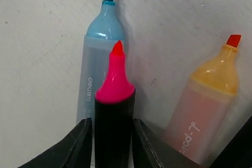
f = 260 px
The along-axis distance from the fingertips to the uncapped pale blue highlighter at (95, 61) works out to 2 cm.
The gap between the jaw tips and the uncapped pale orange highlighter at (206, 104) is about 5 cm.
